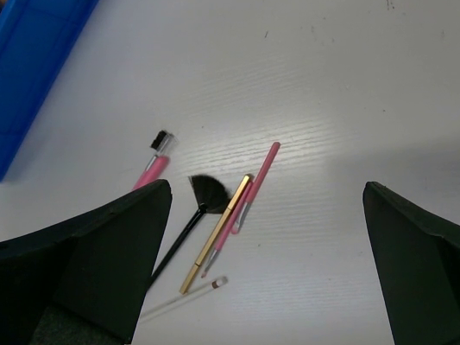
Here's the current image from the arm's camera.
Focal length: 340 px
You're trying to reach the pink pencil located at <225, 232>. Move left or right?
Left.

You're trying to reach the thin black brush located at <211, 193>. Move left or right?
Left.

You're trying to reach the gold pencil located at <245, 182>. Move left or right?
Left.

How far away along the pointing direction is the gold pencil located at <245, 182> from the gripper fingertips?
~10.9 cm.

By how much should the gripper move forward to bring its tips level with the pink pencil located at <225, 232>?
~7.5 cm.

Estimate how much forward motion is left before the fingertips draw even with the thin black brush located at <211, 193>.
~10.7 cm.

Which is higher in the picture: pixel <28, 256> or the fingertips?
The fingertips.

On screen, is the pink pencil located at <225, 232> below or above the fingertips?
Below.

